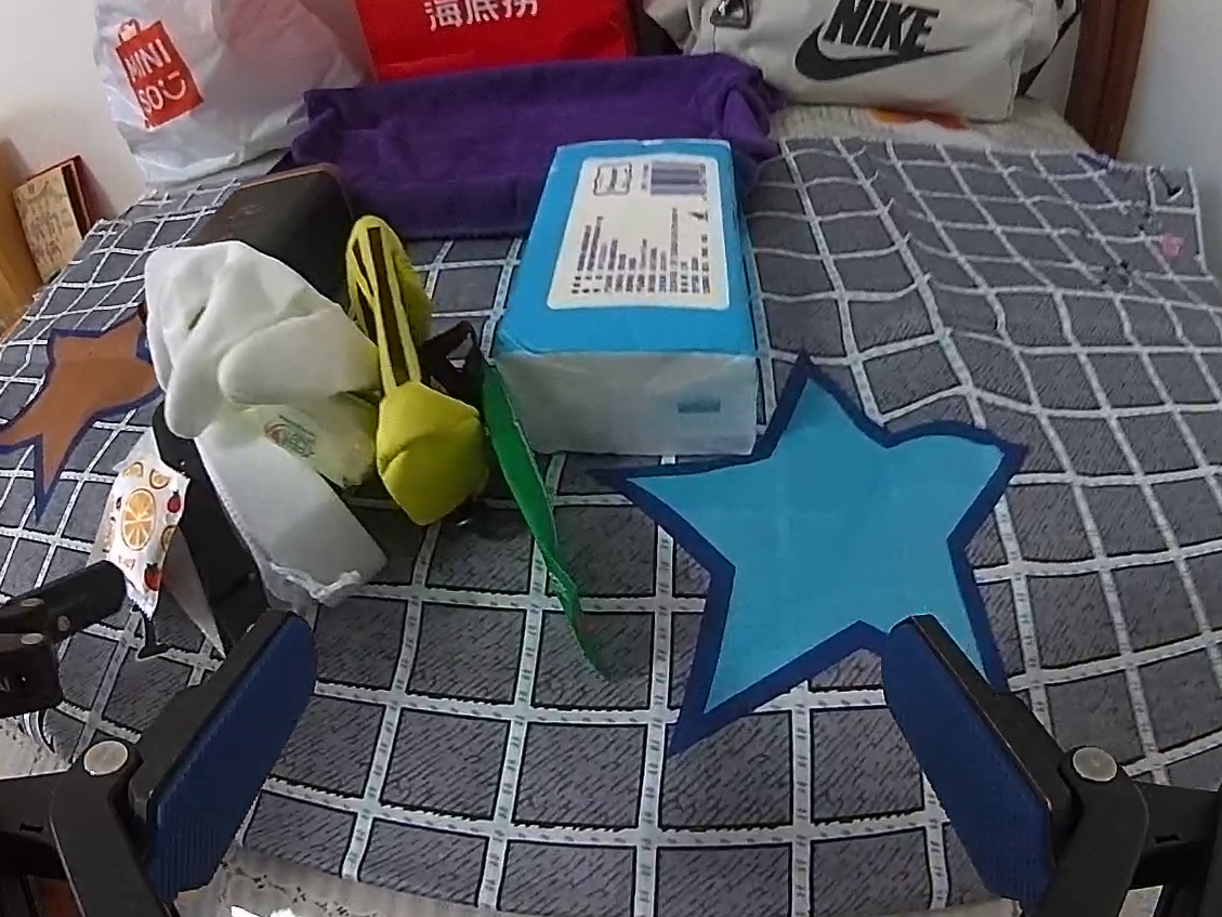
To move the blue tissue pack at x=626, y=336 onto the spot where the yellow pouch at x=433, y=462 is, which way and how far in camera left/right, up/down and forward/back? 0.059 m to the left / 0.041 m down / 0.020 m back.
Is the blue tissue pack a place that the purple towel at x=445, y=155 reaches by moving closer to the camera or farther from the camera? Closer.
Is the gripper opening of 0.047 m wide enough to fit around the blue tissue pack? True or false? False.
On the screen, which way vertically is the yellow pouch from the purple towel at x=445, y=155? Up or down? Down.
